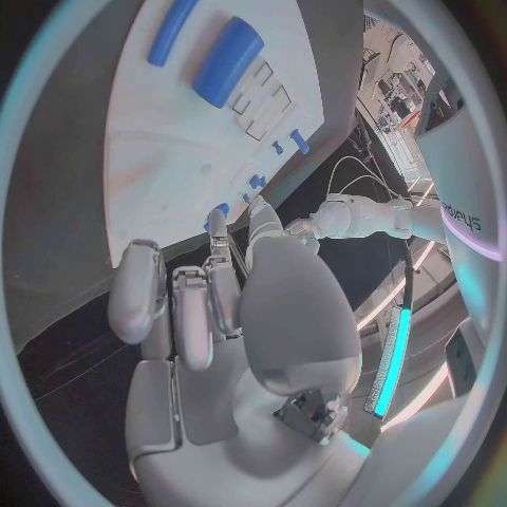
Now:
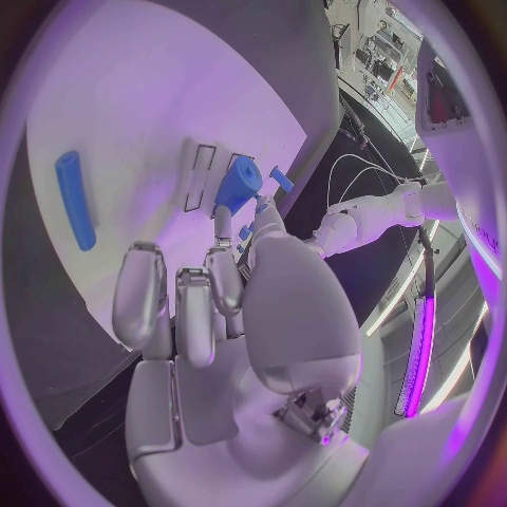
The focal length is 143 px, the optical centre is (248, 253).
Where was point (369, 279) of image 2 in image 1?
[350, 283]
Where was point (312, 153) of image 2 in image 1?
[322, 143]
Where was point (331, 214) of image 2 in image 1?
[329, 201]
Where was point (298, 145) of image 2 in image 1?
[317, 123]
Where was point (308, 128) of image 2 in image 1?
[327, 114]
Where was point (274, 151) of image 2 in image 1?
[300, 114]
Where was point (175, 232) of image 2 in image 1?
[213, 128]
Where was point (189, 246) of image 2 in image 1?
[214, 156]
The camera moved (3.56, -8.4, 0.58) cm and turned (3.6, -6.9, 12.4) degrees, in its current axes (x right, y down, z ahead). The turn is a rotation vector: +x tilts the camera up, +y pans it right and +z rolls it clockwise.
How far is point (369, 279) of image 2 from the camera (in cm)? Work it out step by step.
In image 1: (350, 283)
Lens distortion: too large to triangulate
Depth ~ 73.2 cm
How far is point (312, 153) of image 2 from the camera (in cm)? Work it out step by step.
In image 1: (322, 143)
Lens distortion: too large to triangulate
Depth ~ 39.8 cm
